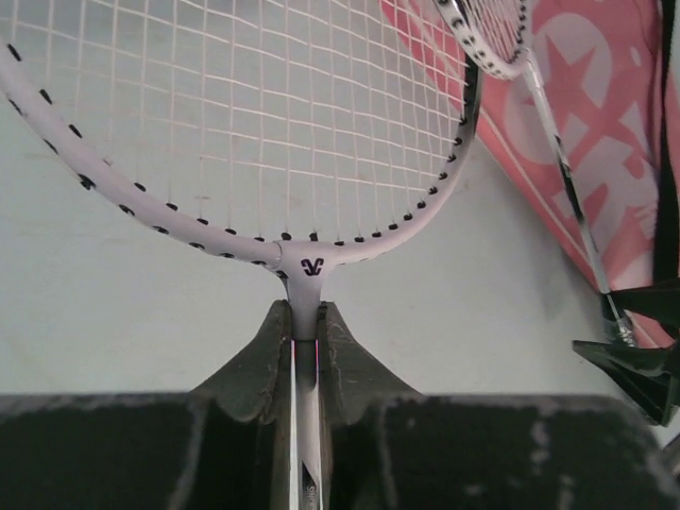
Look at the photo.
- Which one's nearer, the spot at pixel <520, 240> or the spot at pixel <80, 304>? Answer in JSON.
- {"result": "spot at pixel <80, 304>"}
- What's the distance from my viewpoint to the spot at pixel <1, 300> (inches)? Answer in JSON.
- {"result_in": 8.3}
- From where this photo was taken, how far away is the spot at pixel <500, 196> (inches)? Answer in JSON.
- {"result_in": 14.2}
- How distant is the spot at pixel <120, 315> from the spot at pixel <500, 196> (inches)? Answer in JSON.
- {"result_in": 11.1}
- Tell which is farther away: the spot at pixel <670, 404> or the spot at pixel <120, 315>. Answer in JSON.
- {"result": "spot at pixel <670, 404>"}
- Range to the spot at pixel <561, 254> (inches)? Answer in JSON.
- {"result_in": 16.0}
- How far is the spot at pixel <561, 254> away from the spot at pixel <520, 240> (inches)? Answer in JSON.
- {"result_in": 2.1}
